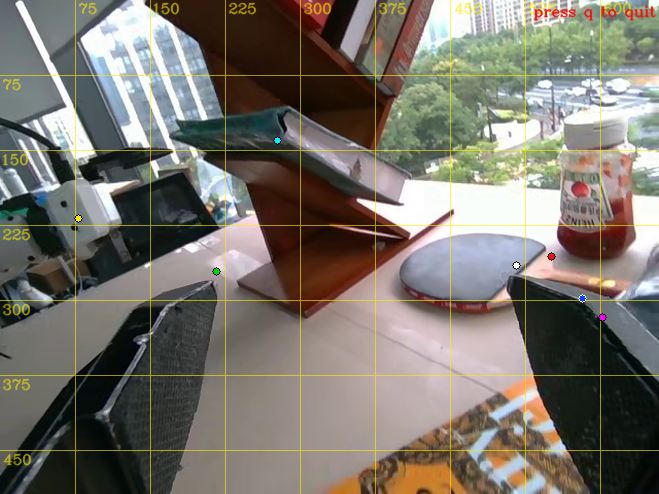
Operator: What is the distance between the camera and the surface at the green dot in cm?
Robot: 60.9 centimeters
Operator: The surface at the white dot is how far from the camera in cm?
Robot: 37.6 centimeters
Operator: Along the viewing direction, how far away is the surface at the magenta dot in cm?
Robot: 7.0 centimeters
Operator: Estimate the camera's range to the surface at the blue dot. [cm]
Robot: 7.6 centimeters
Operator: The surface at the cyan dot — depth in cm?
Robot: 29.6 centimeters
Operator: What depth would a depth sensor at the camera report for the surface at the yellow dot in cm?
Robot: 31.6 centimeters
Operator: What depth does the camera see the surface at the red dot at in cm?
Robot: 37.4 centimeters
